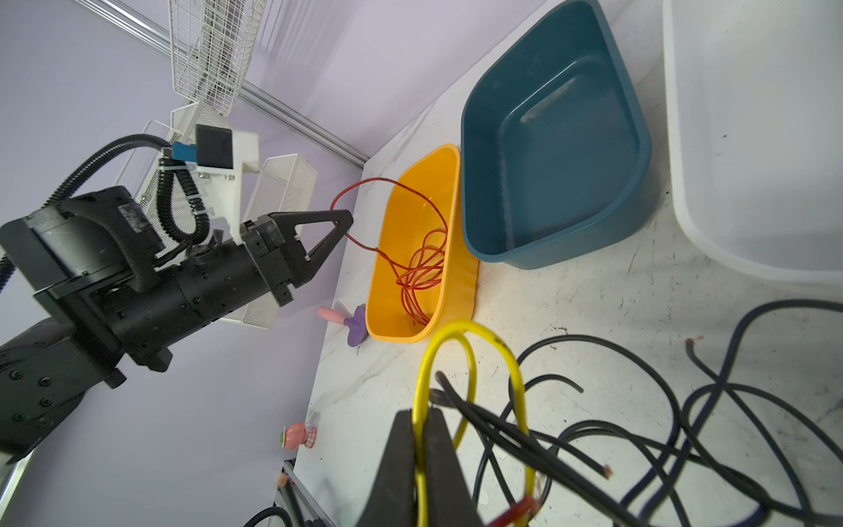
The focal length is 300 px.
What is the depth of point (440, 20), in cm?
49.9
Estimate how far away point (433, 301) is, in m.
0.410
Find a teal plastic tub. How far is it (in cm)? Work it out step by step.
Position in the image: (560, 193)
Edge pixels: (462, 165), (639, 105)
Size in the image = √((639 − 462)² + (165 − 105)²) = 187 px
Physical size ≈ 17.3 cm
Depth = focal length × physical size / size in the image = 300 × 17.3 / 187 = 27.8 cm
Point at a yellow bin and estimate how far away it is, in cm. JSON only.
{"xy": [446, 302], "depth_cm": 30.9}
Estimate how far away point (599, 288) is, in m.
0.249
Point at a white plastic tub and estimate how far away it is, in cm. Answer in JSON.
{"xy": [753, 55], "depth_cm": 21.3}
